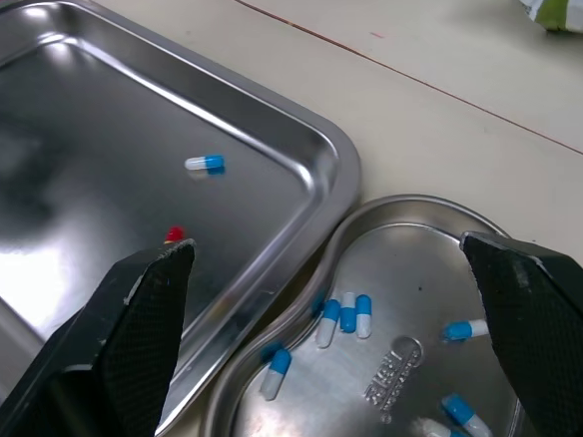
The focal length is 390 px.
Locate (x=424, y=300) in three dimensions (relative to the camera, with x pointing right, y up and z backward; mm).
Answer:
(65, -40, -188)

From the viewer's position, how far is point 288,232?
206mm

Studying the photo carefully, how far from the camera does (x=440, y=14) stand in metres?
0.332

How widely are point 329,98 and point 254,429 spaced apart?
207 millimetres

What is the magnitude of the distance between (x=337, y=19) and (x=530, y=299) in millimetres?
312

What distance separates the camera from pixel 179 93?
271 mm

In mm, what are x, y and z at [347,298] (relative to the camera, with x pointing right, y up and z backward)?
(26, -38, -182)

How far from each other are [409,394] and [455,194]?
115mm

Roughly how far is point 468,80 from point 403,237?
6.09 inches

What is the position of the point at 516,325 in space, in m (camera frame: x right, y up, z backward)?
(0.045, -0.022, -0.077)

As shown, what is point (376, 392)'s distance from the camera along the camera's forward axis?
0.165m

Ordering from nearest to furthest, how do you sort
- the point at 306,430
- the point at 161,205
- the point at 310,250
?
the point at 306,430
the point at 310,250
the point at 161,205

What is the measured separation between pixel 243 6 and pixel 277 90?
11.6 centimetres

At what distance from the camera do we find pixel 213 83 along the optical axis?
255mm

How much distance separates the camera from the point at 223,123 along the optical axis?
25.7 centimetres

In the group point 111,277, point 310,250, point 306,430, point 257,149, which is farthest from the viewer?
point 257,149

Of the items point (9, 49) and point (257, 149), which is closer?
point (257, 149)

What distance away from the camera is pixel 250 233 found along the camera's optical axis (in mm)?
211

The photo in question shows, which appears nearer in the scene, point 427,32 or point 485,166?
point 485,166

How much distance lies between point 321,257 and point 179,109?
155 mm

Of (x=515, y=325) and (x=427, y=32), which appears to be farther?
(x=427, y=32)

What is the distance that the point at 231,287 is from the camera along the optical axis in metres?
0.191

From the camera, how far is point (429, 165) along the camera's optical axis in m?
0.234
